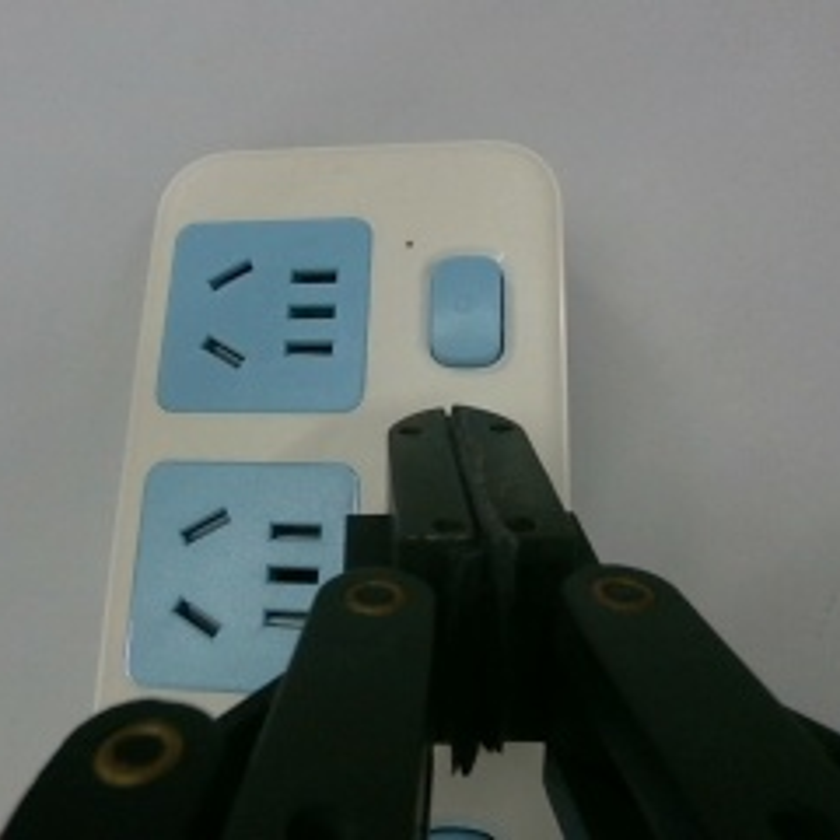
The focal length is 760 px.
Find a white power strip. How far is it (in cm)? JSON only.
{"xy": [348, 404], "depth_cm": 11.8}
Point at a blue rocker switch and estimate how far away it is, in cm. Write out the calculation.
Location: (470, 309)
Edges: (432, 311), (502, 311)
Apparent span = 502 − 432 = 70 px
Physical span ≈ 1.1 cm
Distance from the camera = focal length × physical span / apparent span = 760 × 1.1 / 70 = 11.9 cm
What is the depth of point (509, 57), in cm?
16.8
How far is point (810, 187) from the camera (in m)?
0.152
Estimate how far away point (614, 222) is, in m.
0.155
